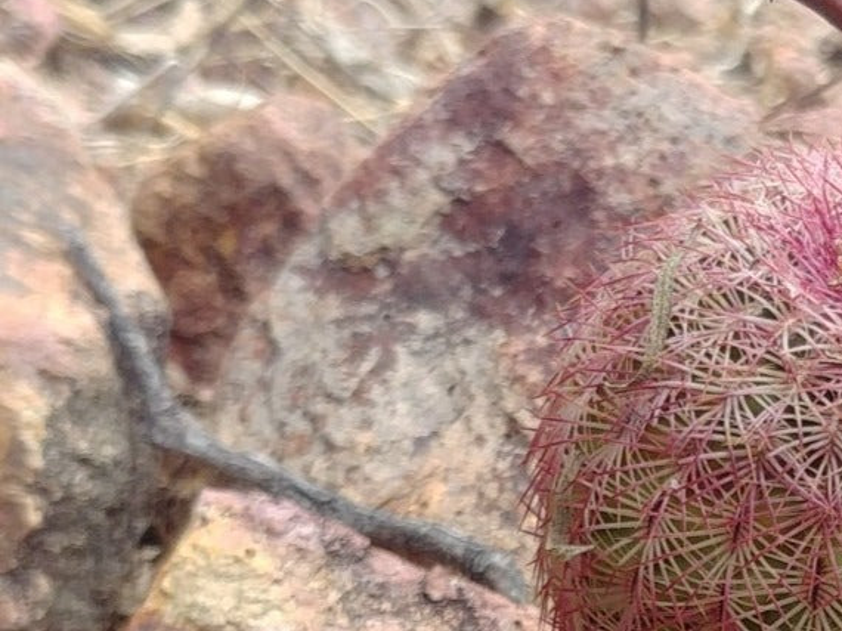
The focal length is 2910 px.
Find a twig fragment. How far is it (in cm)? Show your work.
Pixel: (262, 470)
Endpoints: (62, 238), (520, 602)
Size in pixels = sqrt((520 - 62)^2 + (602 - 238)^2) = 585 px
Real size: about 11.1 cm
Distance from the camera = focal length * real size / size in pixels = 2910 * 11.1 / 585 = 55.2 cm
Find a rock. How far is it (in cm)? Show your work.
Pixel: (467, 272)
Endpoints: (307, 472), (646, 49)
Size in pixels = sqrt((646 - 307)^2 + (472 - 49)^2) = 542 px
Real size: about 10.8 cm
Distance from the camera = focal length * real size / size in pixels = 2910 * 10.8 / 542 = 58.0 cm
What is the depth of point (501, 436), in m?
0.563
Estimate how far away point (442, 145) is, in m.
0.589
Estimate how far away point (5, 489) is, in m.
0.524
